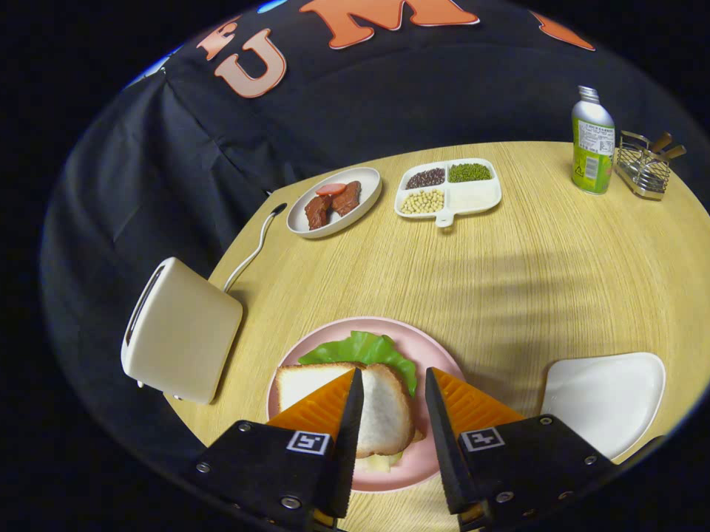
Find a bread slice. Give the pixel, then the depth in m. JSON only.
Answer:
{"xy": [385, 414], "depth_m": 0.133}

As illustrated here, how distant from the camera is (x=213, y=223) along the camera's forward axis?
91.4 centimetres

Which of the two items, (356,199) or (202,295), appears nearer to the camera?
(202,295)

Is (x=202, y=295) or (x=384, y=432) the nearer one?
(x=384, y=432)

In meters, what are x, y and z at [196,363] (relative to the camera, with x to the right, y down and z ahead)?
(-0.243, 0.157, 0.275)

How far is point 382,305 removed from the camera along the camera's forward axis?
273 mm

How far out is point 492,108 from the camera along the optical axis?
0.366 m

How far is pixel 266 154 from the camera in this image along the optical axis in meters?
0.870

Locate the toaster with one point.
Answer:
(182, 329)

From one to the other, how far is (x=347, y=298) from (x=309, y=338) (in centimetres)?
8.2

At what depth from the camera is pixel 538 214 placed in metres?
0.238

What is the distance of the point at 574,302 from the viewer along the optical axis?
15.6cm

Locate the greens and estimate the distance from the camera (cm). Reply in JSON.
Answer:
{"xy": [363, 349], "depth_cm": 21.7}

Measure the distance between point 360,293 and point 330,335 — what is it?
0.076 meters

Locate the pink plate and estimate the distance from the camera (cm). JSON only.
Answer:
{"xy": [441, 355], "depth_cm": 16.7}

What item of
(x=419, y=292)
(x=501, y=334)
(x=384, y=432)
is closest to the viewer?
(x=384, y=432)

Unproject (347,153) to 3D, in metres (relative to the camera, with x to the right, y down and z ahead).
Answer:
(-0.035, -0.416, 0.707)

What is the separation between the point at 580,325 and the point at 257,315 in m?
0.432

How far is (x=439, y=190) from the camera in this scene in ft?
1.113

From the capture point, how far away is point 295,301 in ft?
1.151

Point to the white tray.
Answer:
[607,399]

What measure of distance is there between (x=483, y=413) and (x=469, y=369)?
0.388 feet
